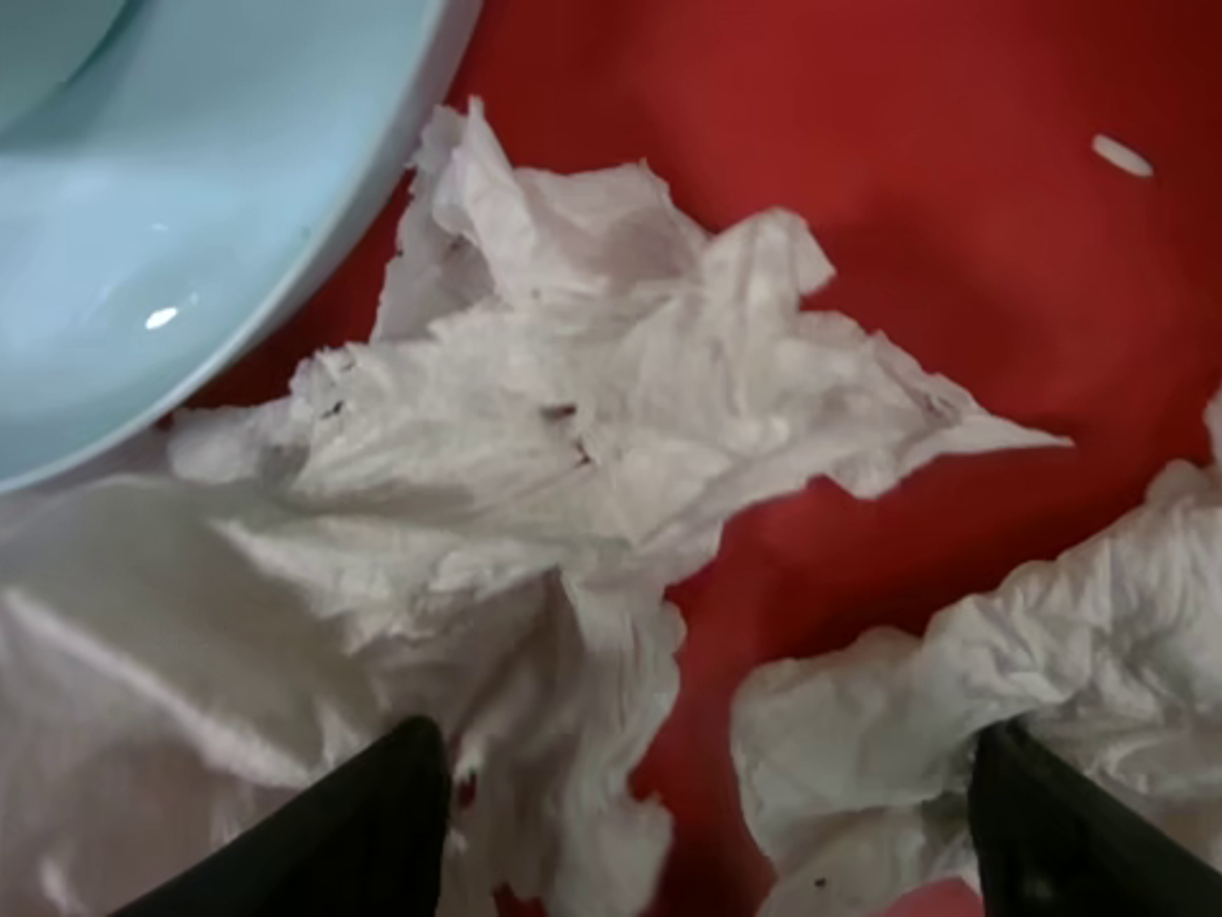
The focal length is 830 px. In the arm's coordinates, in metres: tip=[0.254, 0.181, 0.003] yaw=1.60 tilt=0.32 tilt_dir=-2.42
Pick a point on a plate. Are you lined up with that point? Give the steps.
Plate: pixel (120, 233)
Spot straight below the gripper: (715, 743)
Offset right in the picture ≈ -0.081 m
Offset up in the picture ≈ 0.061 m
Picture right, in the arm's axes = (cos(yaw), sin(yaw)) = (cos(1.60), sin(1.60)) = (-0.029, 1.000)
Picture up, in the arm's axes = (-sin(yaw), cos(yaw)) = (-1.000, -0.029)
Move = offset right × picture right + offset up × picture up = -0.081 × (-0.029, 1.000) + 0.061 × (-1.000, -0.029) = (-0.059, -0.083) m
Target = tip + move = (0.254, 0.181) + (-0.059, -0.083) = (0.195, 0.098) m
Distance to move = √((-0.059)² + (-0.083)²) = 0.102 m
Lined up (within 0.02 m)? 0.102 ≥ 0.02, so no
